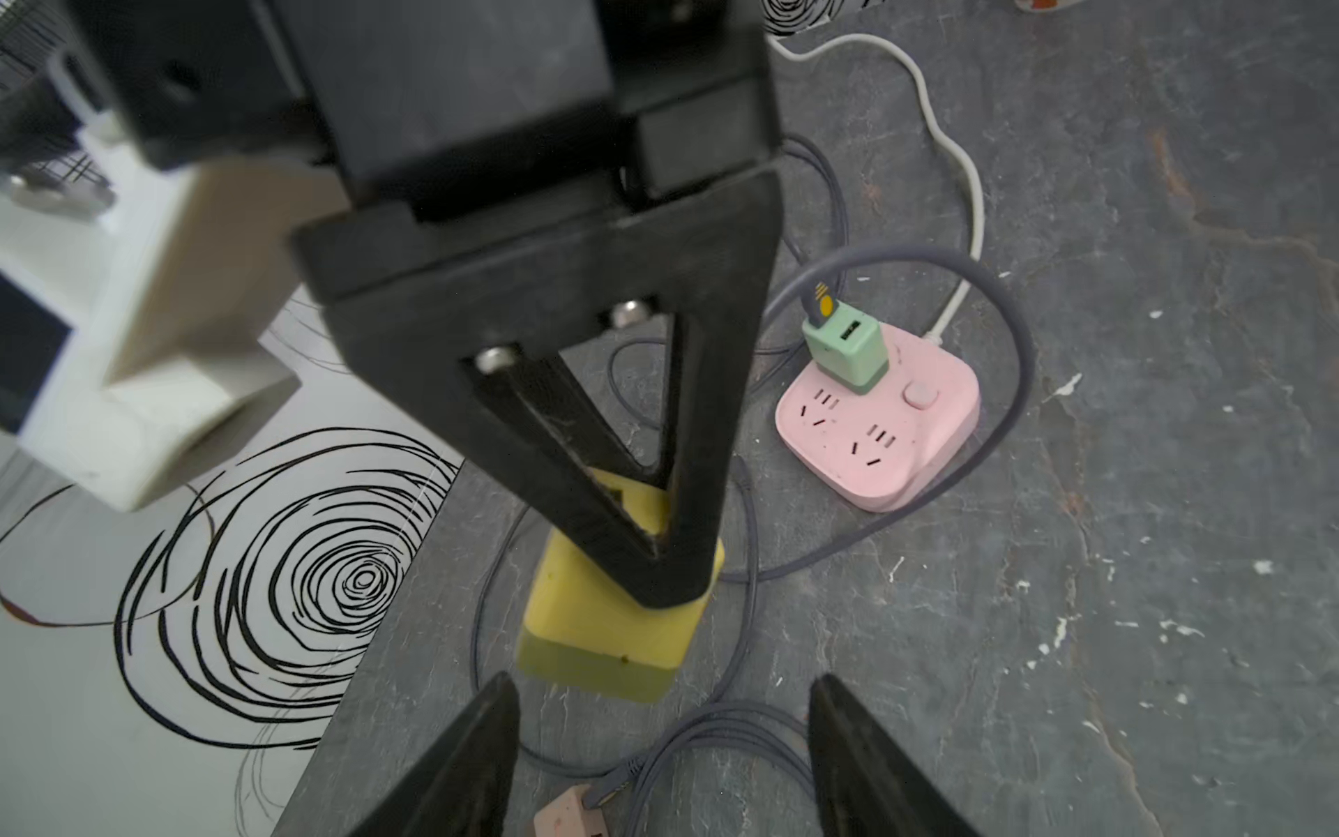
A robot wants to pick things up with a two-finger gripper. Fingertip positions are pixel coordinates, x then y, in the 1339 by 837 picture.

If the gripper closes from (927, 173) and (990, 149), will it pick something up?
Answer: Yes

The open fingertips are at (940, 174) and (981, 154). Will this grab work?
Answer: Yes

